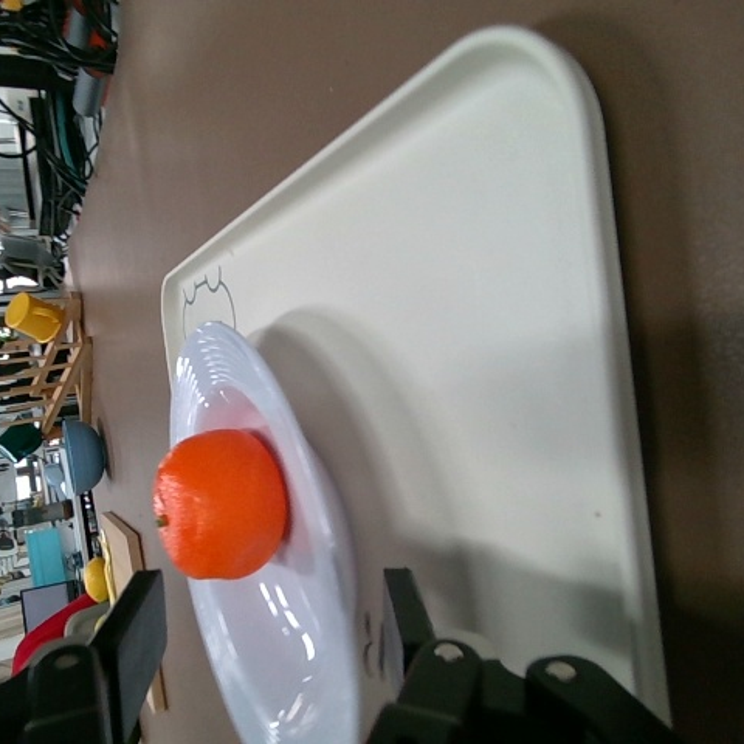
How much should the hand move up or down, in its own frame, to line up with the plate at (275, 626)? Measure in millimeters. 97 down
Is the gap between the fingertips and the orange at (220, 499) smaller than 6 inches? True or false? True.
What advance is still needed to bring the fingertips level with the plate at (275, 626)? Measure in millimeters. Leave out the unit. 153
